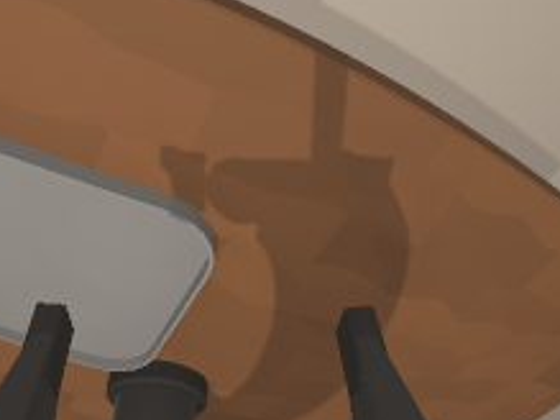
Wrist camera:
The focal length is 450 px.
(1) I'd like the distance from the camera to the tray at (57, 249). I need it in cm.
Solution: 25.2 centimetres or so.
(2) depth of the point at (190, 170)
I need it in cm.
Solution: The point at (190, 170) sits about 22.9 centimetres away.
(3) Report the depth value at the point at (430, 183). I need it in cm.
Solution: Approximately 25.3 centimetres.
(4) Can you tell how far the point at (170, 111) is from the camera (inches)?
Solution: Depth: 8.1 inches.
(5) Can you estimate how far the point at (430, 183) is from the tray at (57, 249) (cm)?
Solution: Just about 22.7 centimetres.
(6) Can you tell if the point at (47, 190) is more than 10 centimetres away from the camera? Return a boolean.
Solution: True
